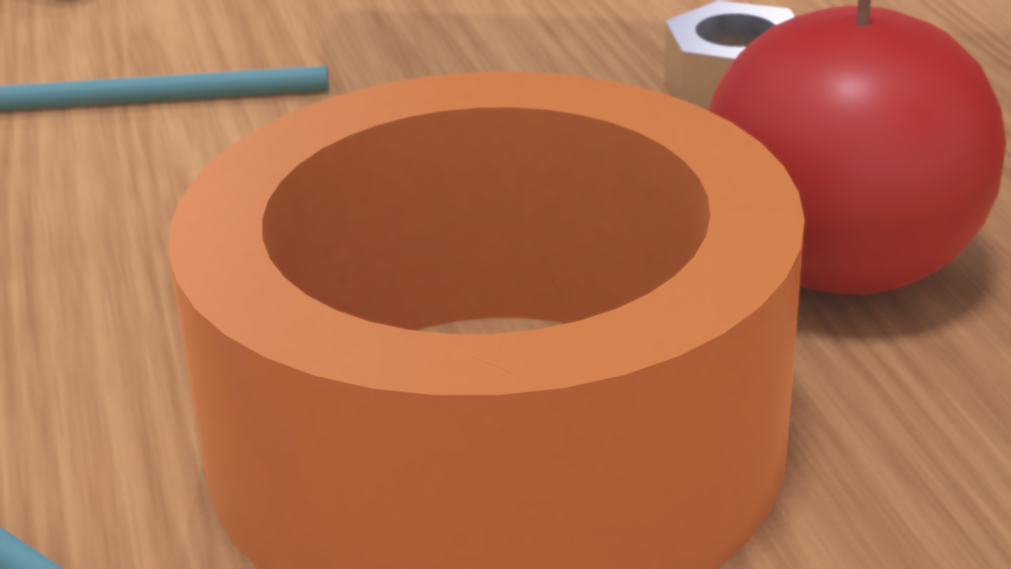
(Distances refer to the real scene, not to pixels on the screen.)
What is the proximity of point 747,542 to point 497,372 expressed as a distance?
65 mm

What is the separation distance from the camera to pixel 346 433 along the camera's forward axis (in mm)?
249

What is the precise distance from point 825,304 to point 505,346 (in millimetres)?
114

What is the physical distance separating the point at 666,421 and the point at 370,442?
44 millimetres

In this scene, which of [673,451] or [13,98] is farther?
[13,98]

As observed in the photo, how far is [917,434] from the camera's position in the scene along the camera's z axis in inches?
12.03

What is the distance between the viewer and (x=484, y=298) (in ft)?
1.114

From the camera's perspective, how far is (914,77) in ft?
1.029

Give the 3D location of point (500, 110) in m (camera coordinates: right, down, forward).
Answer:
(-0.001, -0.033, 0.316)

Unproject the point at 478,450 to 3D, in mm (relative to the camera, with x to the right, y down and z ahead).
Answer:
(-4, 24, 245)

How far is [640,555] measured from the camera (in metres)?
0.263

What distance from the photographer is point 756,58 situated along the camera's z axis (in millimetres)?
328

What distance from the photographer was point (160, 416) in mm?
318

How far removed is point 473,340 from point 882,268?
0.346 ft

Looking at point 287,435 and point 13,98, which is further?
point 13,98

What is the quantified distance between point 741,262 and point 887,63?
7.0cm

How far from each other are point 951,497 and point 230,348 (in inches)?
5.02

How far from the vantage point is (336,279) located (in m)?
0.320

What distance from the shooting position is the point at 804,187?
315 millimetres

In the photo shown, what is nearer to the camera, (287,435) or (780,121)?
(287,435)

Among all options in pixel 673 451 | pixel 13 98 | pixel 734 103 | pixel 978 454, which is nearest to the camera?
pixel 673 451

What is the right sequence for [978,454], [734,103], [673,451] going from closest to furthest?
[673,451], [978,454], [734,103]

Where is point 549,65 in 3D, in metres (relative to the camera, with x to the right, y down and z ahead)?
(0.012, -0.058, 0.442)
